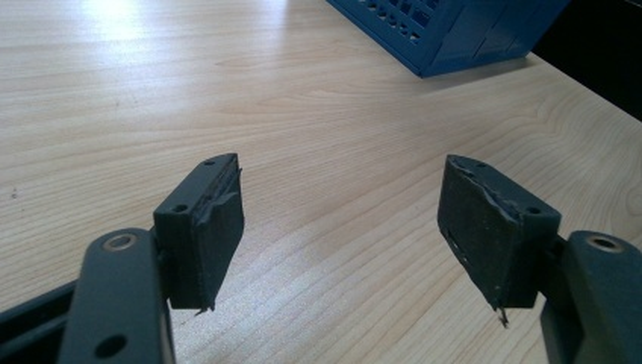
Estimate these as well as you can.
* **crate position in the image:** (455,31)
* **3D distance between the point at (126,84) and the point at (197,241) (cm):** 20.1
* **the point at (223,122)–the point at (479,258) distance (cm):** 18.6
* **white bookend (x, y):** no white bookend visible
